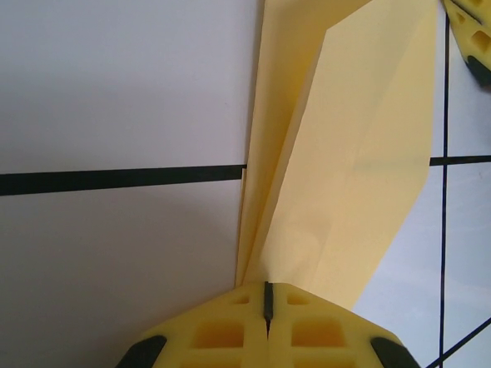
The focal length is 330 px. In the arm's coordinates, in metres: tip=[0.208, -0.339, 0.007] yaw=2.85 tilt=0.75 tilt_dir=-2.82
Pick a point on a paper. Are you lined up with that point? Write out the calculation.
Paper: at (326, 203)
Where the gripper would land, going straight down: (261, 296)
Error right in the picture ~ 0.020 m
Error up in the picture ~ 0.026 m
Picture right, in the arm's axes = (cos(yaw), sin(yaw)) = (cos(2.85), sin(2.85)) = (-0.958, 0.287)
Picture up, in the arm's axes = (-sin(yaw), cos(yaw)) = (-0.287, -0.958)
Move = error right * picture right + error up * picture up = 0.020 * (-0.958, 0.287) + 0.026 * (-0.287, -0.958) = (-0.027, -0.019) m
Target = tip + move = (0.208, -0.339) + (-0.027, -0.019) = (0.181, -0.358) m
Length of the move = sqrt((-0.027)**2 + (-0.019)**2) = 0.033 m
Lined up (within 0.02 m)? 0.033 >= 0.02, so no
